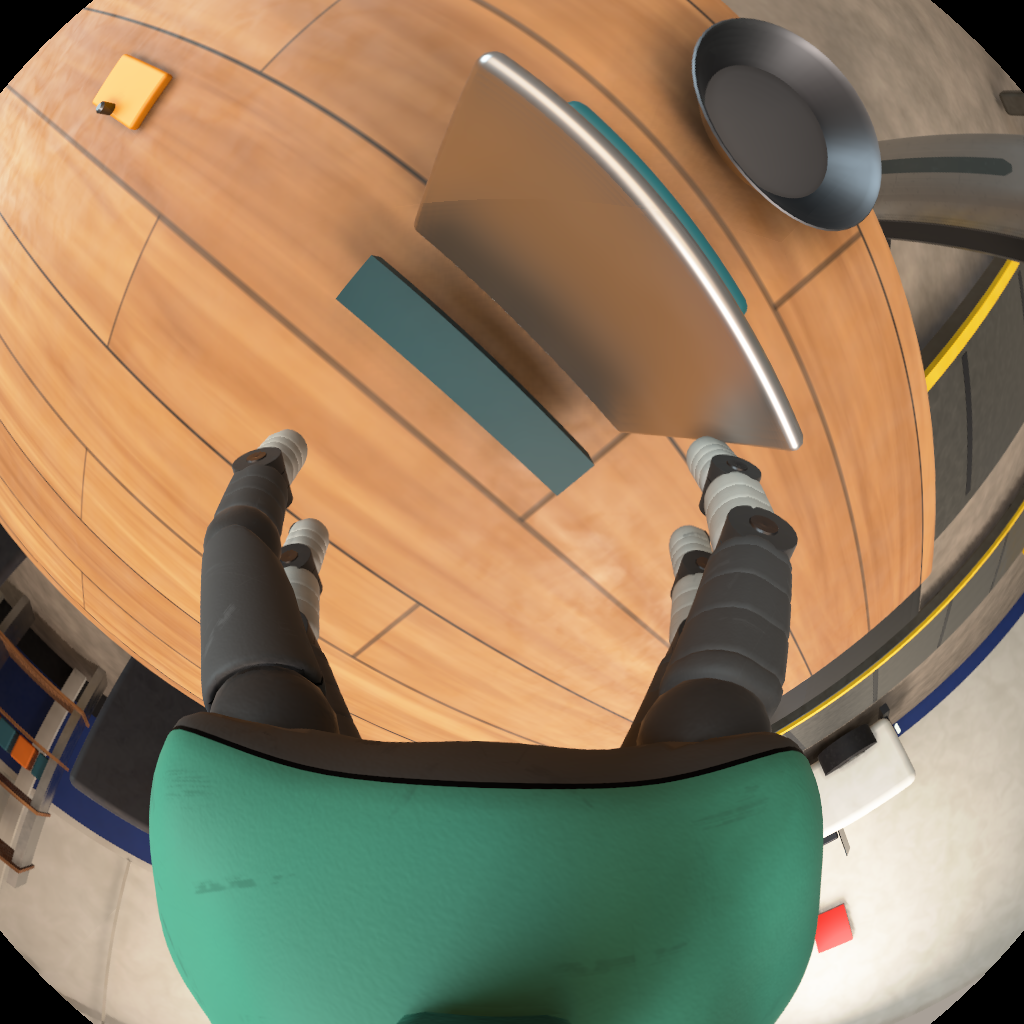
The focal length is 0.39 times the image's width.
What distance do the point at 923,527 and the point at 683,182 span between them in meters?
0.47

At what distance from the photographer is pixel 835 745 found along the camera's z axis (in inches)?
96.93

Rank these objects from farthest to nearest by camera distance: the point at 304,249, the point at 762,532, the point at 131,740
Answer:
the point at 131,740 > the point at 304,249 > the point at 762,532

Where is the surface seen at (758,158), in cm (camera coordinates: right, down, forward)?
(14.3, -20.6, 13.4)

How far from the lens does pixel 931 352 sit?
75.6 cm

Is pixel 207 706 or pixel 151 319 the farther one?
pixel 151 319

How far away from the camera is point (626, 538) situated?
27.7cm

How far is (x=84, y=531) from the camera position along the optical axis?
0.835 feet

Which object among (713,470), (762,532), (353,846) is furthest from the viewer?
(713,470)

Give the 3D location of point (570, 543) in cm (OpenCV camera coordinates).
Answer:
(4.1, 2.2, 27.7)

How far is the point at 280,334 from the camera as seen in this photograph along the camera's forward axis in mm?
190

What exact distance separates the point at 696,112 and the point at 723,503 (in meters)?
0.23

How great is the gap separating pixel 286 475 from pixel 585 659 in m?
0.32

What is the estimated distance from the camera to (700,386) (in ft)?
0.35

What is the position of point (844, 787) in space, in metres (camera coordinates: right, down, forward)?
(3.278, 2.716, 2.259)

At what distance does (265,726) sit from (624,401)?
6.05 inches

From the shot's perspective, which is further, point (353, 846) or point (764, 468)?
point (764, 468)

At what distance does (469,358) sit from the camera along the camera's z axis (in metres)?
0.17

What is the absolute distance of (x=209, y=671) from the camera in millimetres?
41

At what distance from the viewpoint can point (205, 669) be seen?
0.04 metres

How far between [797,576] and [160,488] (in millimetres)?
574

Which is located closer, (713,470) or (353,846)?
(353,846)

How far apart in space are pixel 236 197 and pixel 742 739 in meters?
0.30
